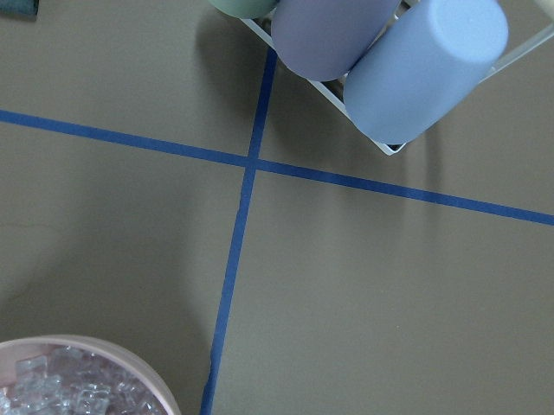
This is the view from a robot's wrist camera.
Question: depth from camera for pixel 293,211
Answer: 0.375 m

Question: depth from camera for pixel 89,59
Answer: 0.364 m

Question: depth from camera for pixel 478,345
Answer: 0.386 m

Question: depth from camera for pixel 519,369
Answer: 0.389 m

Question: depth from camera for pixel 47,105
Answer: 0.359 m

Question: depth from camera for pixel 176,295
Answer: 0.362 m

